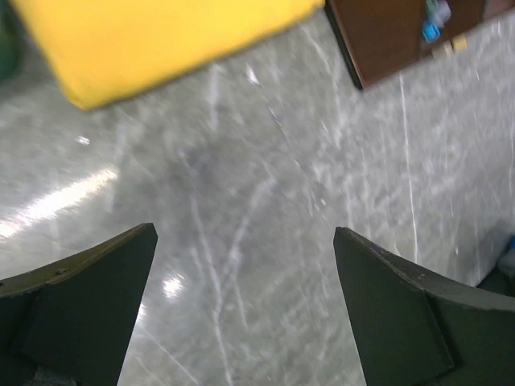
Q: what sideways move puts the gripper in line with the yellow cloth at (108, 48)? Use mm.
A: left by 116 mm
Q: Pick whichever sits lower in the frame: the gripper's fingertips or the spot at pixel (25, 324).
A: the spot at pixel (25, 324)
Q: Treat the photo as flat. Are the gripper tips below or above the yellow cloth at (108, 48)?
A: below
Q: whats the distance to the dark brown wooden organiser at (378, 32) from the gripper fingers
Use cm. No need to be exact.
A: around 28 cm
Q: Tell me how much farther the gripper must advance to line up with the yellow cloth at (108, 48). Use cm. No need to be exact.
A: around 17 cm
